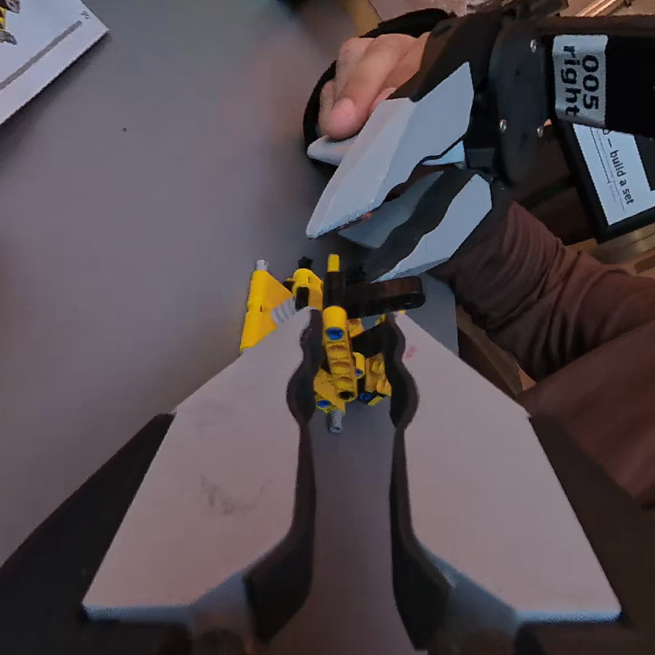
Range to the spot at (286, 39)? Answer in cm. 37.0 centimetres
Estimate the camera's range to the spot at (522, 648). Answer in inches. 2.3 inches
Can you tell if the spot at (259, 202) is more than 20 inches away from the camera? no
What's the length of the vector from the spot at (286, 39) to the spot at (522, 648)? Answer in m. 0.392 metres
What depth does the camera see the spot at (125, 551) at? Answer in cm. 7.0 centimetres
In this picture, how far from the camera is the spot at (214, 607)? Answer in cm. 6.3 centimetres
